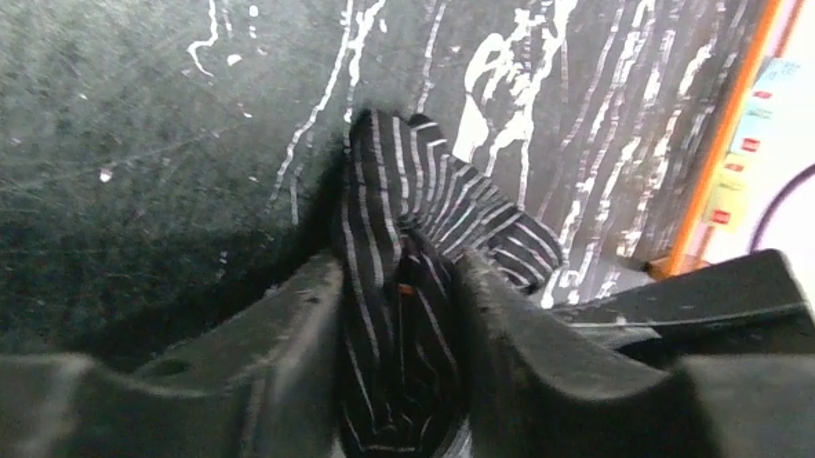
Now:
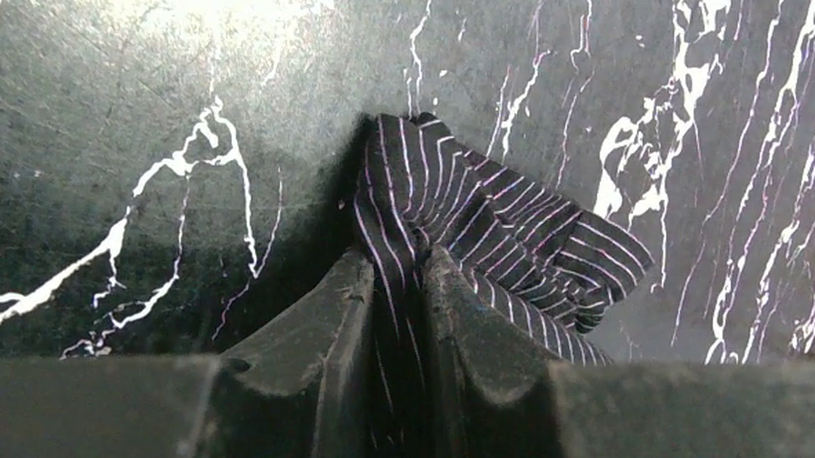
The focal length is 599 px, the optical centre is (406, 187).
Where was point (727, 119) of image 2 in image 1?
[593, 35]
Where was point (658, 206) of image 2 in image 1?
[522, 135]
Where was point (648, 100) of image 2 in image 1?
[521, 12]
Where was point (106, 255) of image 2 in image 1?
out of view
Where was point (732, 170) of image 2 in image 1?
[593, 90]
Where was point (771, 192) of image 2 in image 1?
[622, 111]
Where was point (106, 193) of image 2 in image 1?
out of view
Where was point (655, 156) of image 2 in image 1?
[523, 79]
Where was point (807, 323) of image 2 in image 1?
[633, 231]
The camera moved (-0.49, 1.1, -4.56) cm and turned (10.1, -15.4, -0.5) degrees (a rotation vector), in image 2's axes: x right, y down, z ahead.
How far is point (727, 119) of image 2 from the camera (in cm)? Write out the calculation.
Match in image 1: (593, 35)
Lens distortion: small
With the camera's turn undone = (593, 35) rotated by (-10.1, 15.4, 0.5) degrees = (783, 134)
Disparity in x = 783 - 727 = 56 px
Pixels from centre = 783 - 406 = 377 px
Depth = (focal length * move right - pixels from centre * move ahead) / disparity = (599 * (-0.49) - 377 * (-4.56)) / 56 = (-293.51 - (-1719.12)) / 56 = 1425.61 / 56 = 25.5 cm
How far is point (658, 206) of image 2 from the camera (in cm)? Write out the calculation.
Match in image 1: (522, 135)
Lens distortion: small
With the camera's turn undone = (522, 135) rotated by (-10.1, 15.4, 0.5) degrees = (703, 243)
Disparity in x = 703 - 658 = 45 px
Pixels from centre = 703 - 406 = 297 px
Depth = (focal length * move right - pixels from centre * move ahead) / disparity = (599 * (-0.49) - 297 * (-4.56)) / 45 = (-293.51 - (-1354.32)) / 45 = 1060.81 / 45 = 23.6 cm
